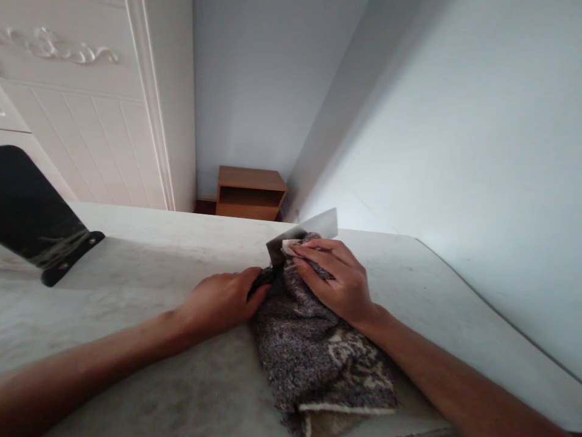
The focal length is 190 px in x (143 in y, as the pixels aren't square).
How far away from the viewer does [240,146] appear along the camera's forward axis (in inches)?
56.34

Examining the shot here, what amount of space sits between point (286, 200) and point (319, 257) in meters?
1.389

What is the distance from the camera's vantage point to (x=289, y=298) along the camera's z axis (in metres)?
0.263

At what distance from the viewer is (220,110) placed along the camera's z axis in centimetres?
125.2

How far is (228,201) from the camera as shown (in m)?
1.264

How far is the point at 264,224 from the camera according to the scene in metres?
0.450

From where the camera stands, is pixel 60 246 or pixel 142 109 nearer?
pixel 60 246

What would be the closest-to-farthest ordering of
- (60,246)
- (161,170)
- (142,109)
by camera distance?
(60,246) → (142,109) → (161,170)

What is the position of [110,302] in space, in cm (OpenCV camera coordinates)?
(-23.6, 14.9, 20.4)

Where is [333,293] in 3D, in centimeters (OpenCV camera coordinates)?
(4.7, 11.7, 23.6)

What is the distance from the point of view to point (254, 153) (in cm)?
147.9

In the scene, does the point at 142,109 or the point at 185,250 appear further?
the point at 142,109

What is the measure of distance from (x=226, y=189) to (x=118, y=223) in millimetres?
946

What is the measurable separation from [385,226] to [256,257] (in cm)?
51.7

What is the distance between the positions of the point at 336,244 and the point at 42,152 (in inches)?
45.64

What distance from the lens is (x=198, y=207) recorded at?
5.873 feet

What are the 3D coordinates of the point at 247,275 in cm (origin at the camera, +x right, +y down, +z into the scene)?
(-5.6, 9.8, 23.6)

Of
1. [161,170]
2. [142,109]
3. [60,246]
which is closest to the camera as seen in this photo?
[60,246]

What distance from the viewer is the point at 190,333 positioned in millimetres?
169

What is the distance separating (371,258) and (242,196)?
1.010m

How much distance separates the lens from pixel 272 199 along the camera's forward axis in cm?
134.6

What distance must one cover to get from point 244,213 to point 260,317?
47.10 inches
